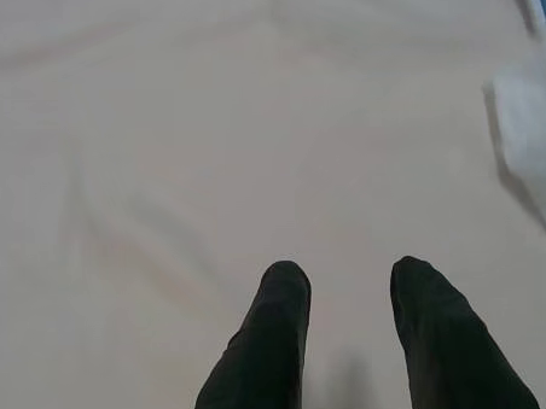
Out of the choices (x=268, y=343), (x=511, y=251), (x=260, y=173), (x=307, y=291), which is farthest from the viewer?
(x=260, y=173)

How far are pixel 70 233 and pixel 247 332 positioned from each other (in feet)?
0.887

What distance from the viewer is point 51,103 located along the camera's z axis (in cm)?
38.6

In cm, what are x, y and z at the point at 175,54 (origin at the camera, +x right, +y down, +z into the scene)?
(-7.2, -11.1, 37.9)

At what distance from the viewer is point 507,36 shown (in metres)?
0.312

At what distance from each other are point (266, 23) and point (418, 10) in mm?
109

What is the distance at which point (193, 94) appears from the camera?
0.354 meters

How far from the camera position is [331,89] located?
1.070 feet

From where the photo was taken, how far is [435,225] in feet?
0.856

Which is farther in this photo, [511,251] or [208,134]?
[208,134]

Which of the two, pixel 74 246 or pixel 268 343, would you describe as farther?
pixel 74 246

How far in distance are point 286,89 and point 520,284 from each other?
0.189 metres

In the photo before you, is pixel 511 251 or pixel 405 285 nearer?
pixel 405 285

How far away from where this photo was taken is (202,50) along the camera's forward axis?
37.4cm

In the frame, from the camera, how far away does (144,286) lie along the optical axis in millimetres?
285

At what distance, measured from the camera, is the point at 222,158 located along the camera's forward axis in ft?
1.049

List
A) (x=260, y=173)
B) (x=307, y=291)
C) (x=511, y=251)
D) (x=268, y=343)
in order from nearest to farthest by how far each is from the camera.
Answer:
(x=268, y=343)
(x=307, y=291)
(x=511, y=251)
(x=260, y=173)

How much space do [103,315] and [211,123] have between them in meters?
0.141

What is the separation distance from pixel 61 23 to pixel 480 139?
0.353 meters

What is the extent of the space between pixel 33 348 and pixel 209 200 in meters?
0.129

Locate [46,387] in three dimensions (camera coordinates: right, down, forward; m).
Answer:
(-0.120, 0.097, 0.262)

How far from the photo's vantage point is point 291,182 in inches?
11.72

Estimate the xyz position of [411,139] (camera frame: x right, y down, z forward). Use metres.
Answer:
(0.082, -0.039, 0.292)
